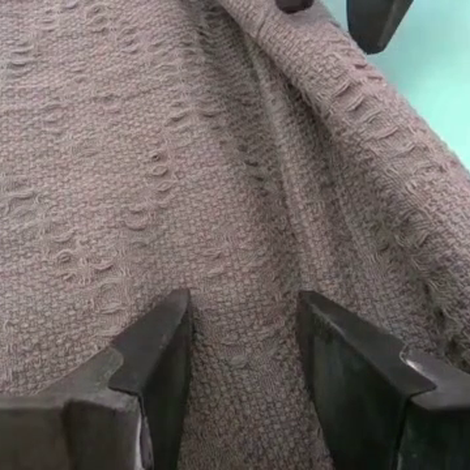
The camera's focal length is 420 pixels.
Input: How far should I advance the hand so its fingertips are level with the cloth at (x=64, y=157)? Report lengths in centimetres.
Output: 3.5cm
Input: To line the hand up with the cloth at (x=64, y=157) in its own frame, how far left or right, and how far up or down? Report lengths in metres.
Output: Left by 0.053m / up by 0.034m
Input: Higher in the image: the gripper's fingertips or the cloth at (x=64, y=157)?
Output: The cloth at (x=64, y=157)
